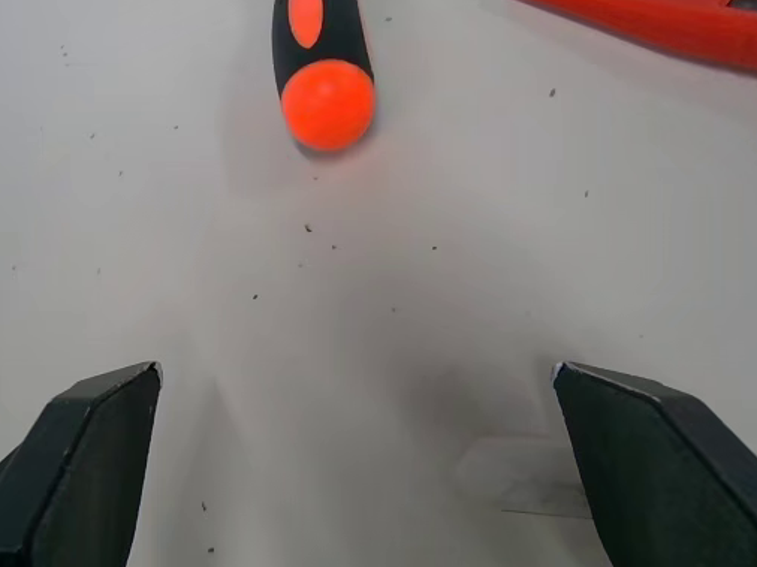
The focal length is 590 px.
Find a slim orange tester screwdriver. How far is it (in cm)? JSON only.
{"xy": [320, 59], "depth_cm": 13.8}
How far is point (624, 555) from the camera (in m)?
0.08
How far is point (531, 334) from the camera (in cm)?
11.0
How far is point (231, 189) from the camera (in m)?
0.15
